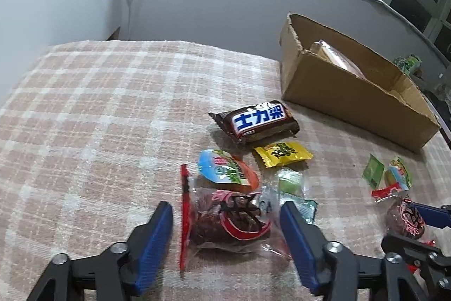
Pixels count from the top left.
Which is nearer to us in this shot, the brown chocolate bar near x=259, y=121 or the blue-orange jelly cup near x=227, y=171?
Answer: blue-orange jelly cup
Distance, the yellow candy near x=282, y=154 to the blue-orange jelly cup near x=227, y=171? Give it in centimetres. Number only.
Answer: 5.7
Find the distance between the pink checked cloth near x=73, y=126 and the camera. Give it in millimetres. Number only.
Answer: 152
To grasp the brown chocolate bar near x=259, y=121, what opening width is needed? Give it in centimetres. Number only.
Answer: 3.0
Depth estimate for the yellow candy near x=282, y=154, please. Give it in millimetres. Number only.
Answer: 168
